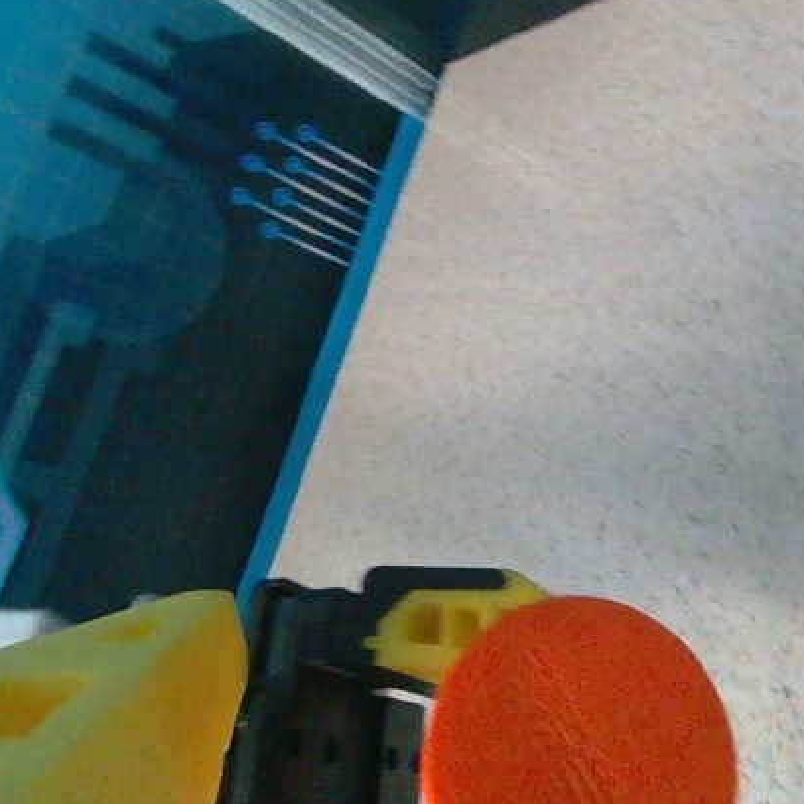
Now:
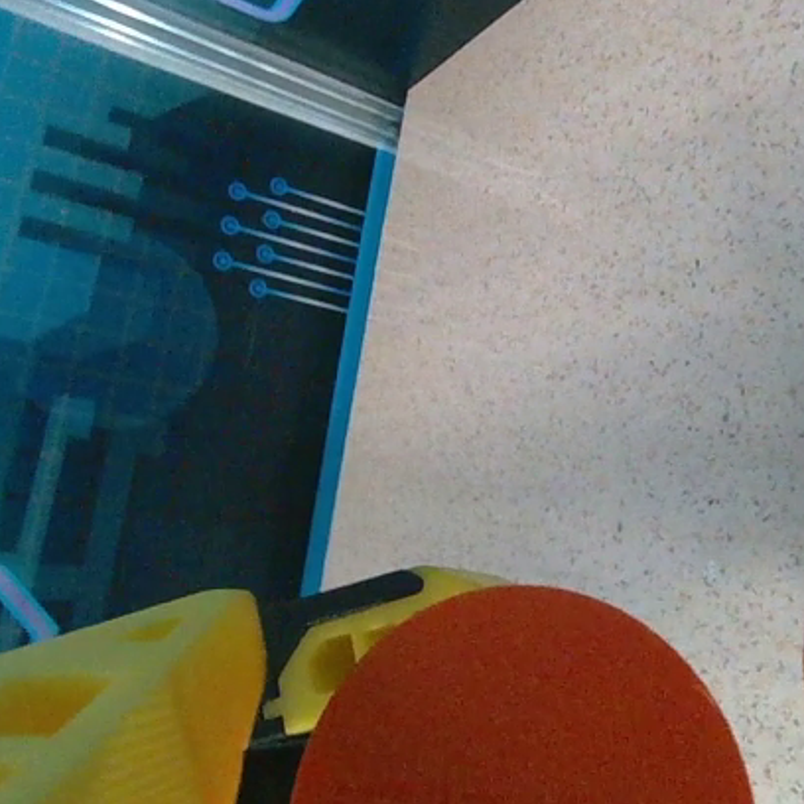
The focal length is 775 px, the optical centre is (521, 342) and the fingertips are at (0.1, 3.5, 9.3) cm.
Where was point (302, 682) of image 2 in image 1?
[399, 631]
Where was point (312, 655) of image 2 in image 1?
[408, 612]
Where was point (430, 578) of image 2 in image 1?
[514, 580]
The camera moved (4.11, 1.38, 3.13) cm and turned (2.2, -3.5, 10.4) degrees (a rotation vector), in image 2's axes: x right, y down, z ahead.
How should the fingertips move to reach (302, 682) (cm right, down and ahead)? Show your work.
Same point in image 1: (399, 631)
Lens distortion: small
Corrected for the turn = (399, 631) rotated by (-2.2, 3.5, -10.4) degrees = (503, 677)
Parallax in x = 503 − 302 = 201 px
Pixels from centre = 503 − 521 = -18 px
Depth = (focal length × move right − pixels from centre × move ahead) / parallax = (775 × 4.11 − (-18) × 3.13) / 201 = (3185.25 − (-56.34)) / 201 = 3241.59 / 201 = 16.1 cm
Right of the camera = (x − centre x) × depth / focal length = (302 − 521) × 16.1 / 775 = -4.5 cm
Down from the camera = (y − centre y) × depth / focal length = (682 − 342) × 16.1 / 775 = 7.1 cm
Offset = (right, down, depth) − fingertips = (-4.5, 7.1, 16.1) − (0.1, 3.5, 9.3) = (-4.6, 3.6, 6.8) cm
Would closing now pinch that exact spot? no
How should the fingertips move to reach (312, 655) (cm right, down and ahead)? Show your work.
Same point in image 1: (408, 612)
Lens distortion: small
Corrected for the turn = (408, 612) rotated by (-2.2, 3.5, -10.4) degrees = (508, 656)
Parallax in x = 508 − 312 = 196 px
Pixels from centre = 508 − 521 = -13 px
Depth = (focal length × move right − pixels from centre × move ahead) / parallax = (775 × 4.11 − (-13) × 3.13) / 196 = (3185.25 − (-40.69)) / 196 = 3225.94 / 196 = 16.5 cm
Right of the camera = (x − centre x) × depth / focal length = (312 − 521) × 16.5 / 775 = -4.4 cm
Down from the camera = (y − centre y) × depth / focal length = (655 − 342) × 16.5 / 775 = 6.7 cm
Offset = (right, down, depth) − fingertips = (-4.4, 6.7, 16.5) − (0.1, 3.5, 9.3) = (-4.5, 3.2, 7.2) cm
Would closing now pinch that exact spot? no
